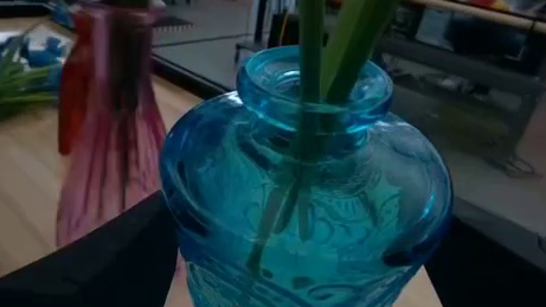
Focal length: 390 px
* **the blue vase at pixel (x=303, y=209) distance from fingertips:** 3.4 cm
